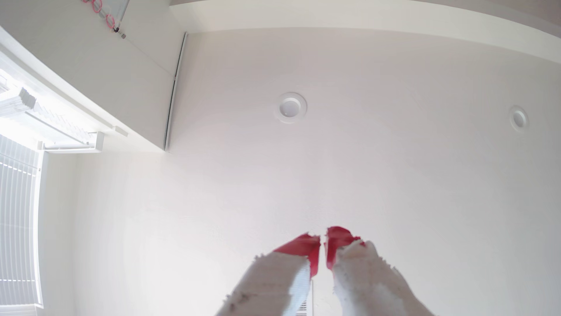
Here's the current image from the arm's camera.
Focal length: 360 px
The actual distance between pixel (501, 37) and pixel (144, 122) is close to 1210mm.
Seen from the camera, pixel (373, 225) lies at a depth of 937mm.
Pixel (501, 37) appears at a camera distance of 999mm.
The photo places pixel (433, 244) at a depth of 911mm.
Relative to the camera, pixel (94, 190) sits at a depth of 1028mm.
